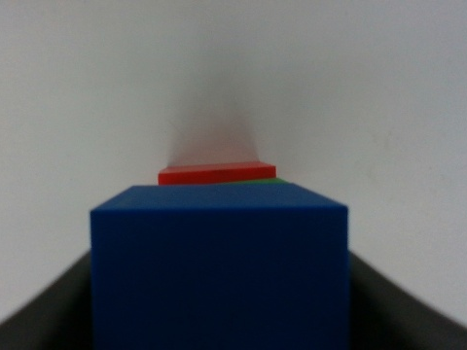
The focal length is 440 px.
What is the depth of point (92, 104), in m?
0.219
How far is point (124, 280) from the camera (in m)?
0.110
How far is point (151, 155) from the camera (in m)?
0.220
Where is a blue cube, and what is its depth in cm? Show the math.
Position in the image: (221, 256)
Opposite edges: (91, 266), (347, 266)
Apparent span = 347 - 91 = 256 px
Real span ≈ 6.8 cm
Distance = focal length · real span / apparent span = 440 · 6.8 / 256 = 11.7 cm
